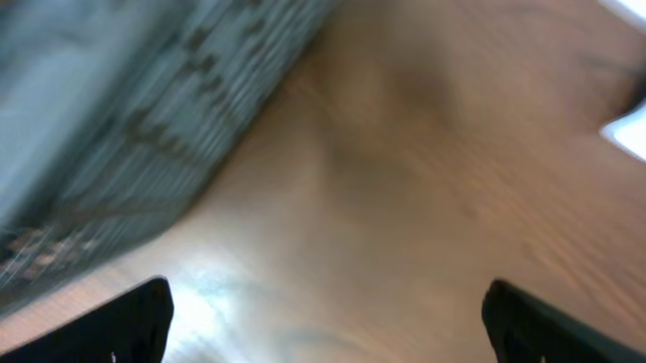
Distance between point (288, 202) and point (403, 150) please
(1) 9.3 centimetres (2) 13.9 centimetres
2
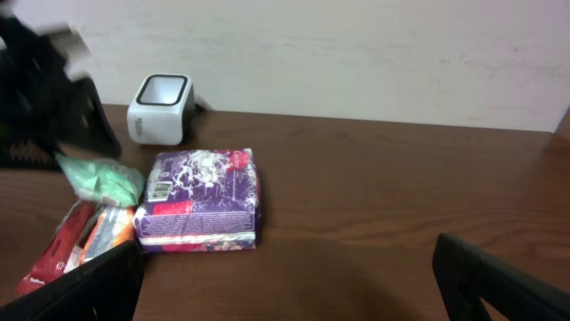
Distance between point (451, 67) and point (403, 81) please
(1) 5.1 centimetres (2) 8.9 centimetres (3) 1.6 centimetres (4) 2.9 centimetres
2
